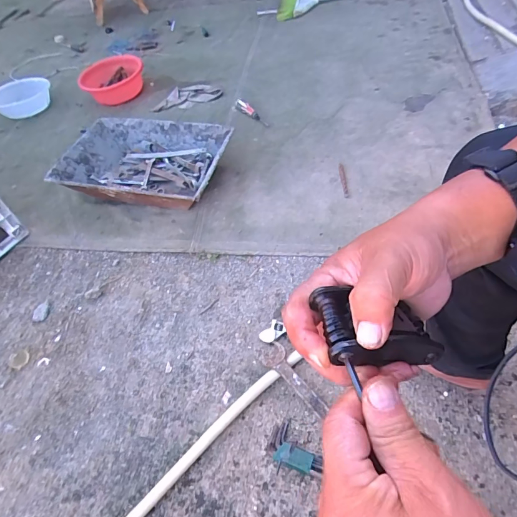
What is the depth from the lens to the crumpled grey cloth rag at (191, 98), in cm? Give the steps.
Edges: (158, 103), (223, 95)
Physical size parallel to the image plane ≈ 23.3 cm
Apparent size = √((223 - 158)² + (103 - 95)²) = 65 px
Focal length ≈ 360 px
Distance from the camera = focal length × physical size / apparent size = 360 × 23.3 / 65 = 129.0 cm
